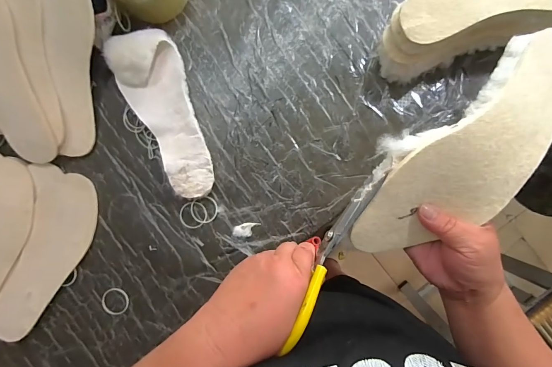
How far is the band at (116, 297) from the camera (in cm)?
49.6
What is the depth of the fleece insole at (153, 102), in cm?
45.7
